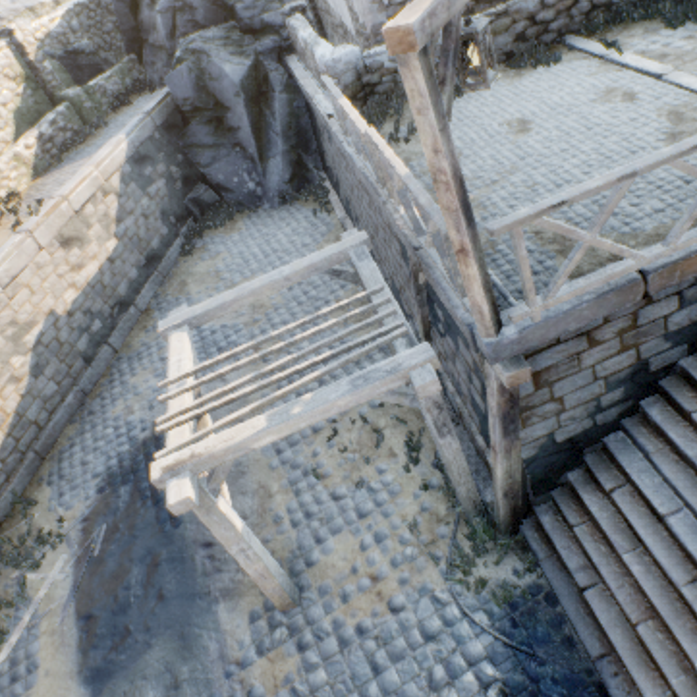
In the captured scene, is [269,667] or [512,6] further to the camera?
[512,6]

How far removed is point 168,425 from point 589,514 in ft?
16.3

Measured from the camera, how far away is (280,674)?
7838mm

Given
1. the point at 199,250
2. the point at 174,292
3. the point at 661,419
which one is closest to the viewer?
the point at 661,419

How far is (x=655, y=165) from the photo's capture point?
5136 mm

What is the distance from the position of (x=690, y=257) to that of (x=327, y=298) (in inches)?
333

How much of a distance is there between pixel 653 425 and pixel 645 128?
12.4 ft

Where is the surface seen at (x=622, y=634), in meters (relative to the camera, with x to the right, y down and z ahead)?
(2.81, 2.90, 6.49)

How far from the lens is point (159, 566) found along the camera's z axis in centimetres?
971

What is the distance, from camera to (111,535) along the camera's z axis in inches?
415

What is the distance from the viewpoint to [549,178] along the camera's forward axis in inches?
302

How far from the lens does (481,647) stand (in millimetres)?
7232

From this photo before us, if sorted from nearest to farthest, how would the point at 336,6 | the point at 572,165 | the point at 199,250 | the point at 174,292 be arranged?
1. the point at 572,165
2. the point at 336,6
3. the point at 174,292
4. the point at 199,250

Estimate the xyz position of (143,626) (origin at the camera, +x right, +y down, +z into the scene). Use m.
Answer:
(-2.91, 3.91, 9.04)

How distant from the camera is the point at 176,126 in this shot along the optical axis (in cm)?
1836

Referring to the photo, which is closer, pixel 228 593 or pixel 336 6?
pixel 228 593

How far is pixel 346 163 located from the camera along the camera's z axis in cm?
1279

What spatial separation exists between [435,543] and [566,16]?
9129mm

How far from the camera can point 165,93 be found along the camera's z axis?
1803 cm

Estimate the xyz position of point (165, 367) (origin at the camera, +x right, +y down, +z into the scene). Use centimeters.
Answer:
(-404, 38, 1367)

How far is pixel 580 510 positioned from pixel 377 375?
121 inches

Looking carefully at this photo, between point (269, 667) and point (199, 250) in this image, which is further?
point (199, 250)

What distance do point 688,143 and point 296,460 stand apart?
7.31 metres
